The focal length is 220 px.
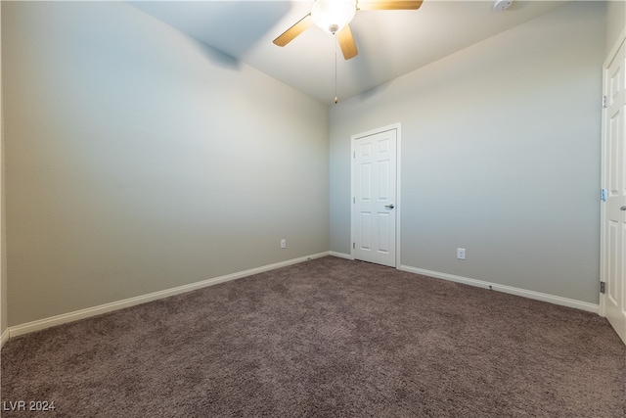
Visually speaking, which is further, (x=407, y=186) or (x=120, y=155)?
(x=407, y=186)

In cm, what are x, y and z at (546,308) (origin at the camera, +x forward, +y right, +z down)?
(193, 204, 87)

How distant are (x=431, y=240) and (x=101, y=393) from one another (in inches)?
124

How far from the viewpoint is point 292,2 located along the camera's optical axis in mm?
1928

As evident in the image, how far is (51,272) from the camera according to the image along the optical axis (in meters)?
1.69

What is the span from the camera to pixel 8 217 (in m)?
1.54

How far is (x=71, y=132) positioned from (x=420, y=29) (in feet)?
10.7

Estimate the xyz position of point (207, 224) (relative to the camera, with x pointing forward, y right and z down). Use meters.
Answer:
(2.53, -1.20, 0.18)

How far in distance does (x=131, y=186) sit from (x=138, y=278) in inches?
33.5

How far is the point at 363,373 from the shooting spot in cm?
120

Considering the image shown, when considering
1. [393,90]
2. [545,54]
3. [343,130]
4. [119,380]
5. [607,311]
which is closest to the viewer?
[119,380]

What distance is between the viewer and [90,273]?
72.1 inches

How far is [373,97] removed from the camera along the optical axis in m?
3.37

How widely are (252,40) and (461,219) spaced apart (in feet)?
10.1

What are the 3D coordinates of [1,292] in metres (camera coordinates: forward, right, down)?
(1.47, -2.07, 0.55)

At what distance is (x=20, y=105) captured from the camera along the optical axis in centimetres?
158

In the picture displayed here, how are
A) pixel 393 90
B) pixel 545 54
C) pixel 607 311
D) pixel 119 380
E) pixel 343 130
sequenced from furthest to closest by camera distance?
1. pixel 343 130
2. pixel 393 90
3. pixel 545 54
4. pixel 607 311
5. pixel 119 380

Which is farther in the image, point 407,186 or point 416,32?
point 407,186

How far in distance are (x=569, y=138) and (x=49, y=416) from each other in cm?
388

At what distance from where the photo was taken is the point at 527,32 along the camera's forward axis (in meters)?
2.14

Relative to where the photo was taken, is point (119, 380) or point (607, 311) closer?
point (119, 380)

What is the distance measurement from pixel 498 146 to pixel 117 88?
3.70 metres

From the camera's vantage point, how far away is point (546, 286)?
2078mm
